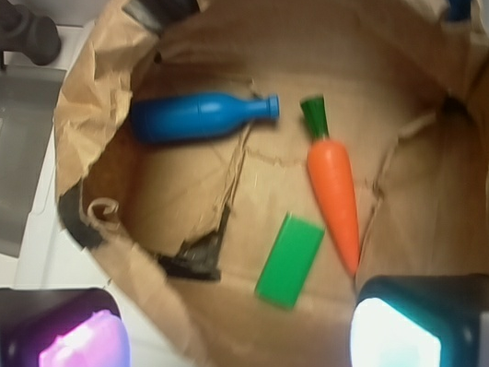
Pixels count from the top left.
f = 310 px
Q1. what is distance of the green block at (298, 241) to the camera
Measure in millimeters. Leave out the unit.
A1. 213

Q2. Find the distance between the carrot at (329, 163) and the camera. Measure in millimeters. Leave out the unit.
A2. 205

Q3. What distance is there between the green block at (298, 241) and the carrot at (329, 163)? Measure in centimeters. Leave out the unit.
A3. 5.7

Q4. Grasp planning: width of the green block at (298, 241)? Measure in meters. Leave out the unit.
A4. 0.029

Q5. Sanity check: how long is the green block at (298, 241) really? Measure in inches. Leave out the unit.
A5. 2.4

